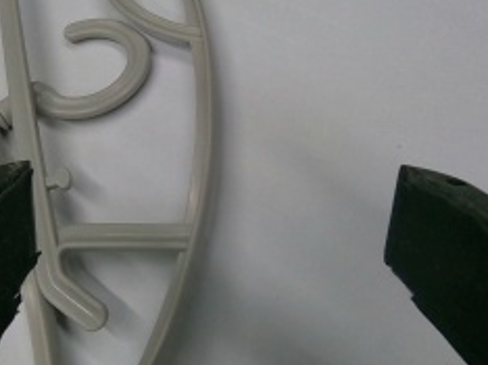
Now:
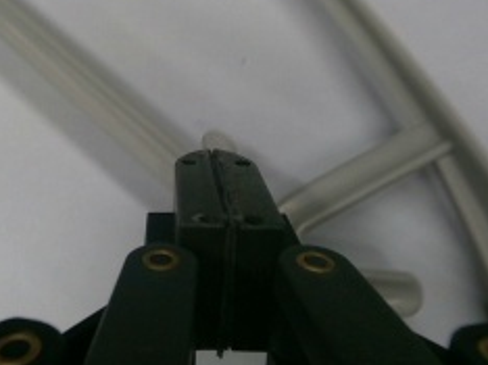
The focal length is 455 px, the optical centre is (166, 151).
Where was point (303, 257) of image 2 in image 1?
on the gripper
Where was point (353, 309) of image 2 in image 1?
on the gripper
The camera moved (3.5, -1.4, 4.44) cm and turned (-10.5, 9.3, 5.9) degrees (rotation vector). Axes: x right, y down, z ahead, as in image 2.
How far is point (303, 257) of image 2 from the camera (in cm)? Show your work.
In image 1: it moves with the camera, so can't triangulate
Depth ~ 7.0 cm
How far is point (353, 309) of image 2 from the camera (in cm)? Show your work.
In image 1: it moves with the camera, so can't triangulate
Depth ~ 5.8 cm
